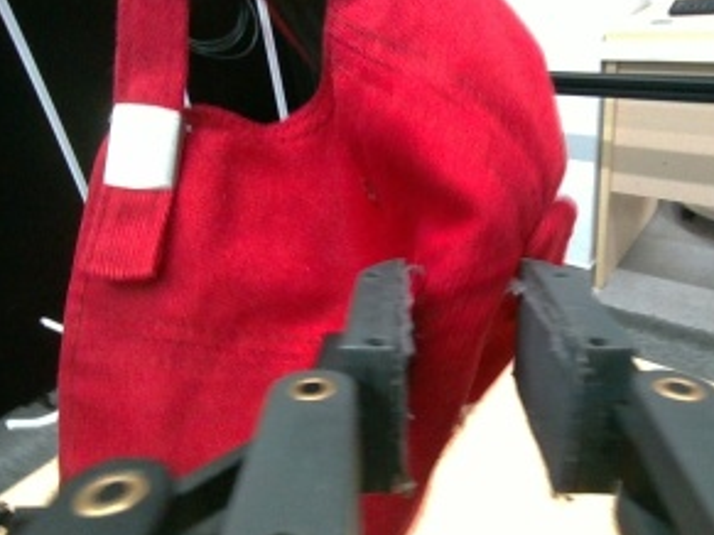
[INFO] more distant of the surface at (656,72) / the surface at (224,386): the surface at (656,72)
[INFO] the surface at (595,180) depth (from camera): 132.0 cm
[INFO] the surface at (258,153) depth (from camera): 15.9 cm
[INFO] range to the surface at (207,357): 16.8 cm
[INFO] depth reading for the surface at (1,460): 123.5 cm
[INFO] the surface at (636,249) depth estimate: 159.3 cm
